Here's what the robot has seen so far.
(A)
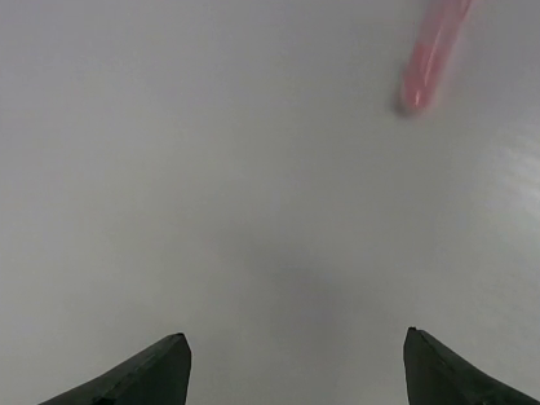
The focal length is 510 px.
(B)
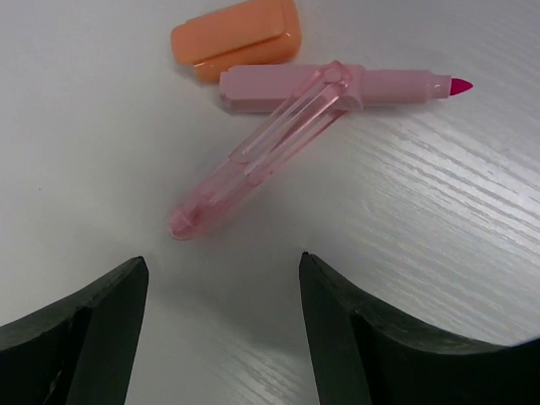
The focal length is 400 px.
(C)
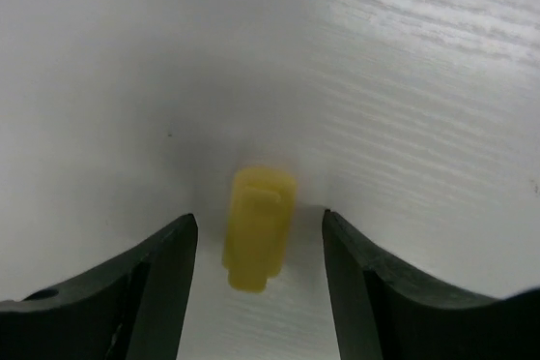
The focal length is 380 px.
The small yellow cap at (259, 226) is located 1 centimeter from the end effector's fingertips.
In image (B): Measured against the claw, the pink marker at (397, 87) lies right.
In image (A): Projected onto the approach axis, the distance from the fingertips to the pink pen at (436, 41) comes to 12 centimeters.
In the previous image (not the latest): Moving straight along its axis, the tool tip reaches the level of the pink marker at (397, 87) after 3 centimeters.
